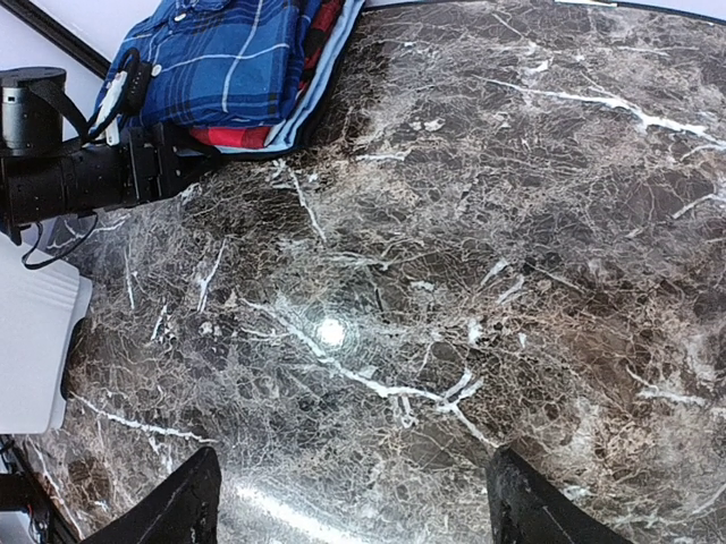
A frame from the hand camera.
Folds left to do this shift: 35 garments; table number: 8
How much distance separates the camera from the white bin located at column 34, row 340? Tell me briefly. It's 348 millimetres away.
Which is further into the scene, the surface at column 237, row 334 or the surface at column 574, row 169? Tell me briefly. The surface at column 237, row 334 lies farther out.
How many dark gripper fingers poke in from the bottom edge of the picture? There are two dark gripper fingers at the bottom edge.
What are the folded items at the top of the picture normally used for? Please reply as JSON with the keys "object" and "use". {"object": "folded clothes", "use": "wearing on the body"}
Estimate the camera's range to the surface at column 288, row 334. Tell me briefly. Roughly 286 millimetres.
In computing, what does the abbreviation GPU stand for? Graphics processing unit
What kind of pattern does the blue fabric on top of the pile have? Plaid with white lines
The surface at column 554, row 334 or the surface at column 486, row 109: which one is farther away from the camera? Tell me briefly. The surface at column 486, row 109, it's more distant.
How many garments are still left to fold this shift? 35 garments
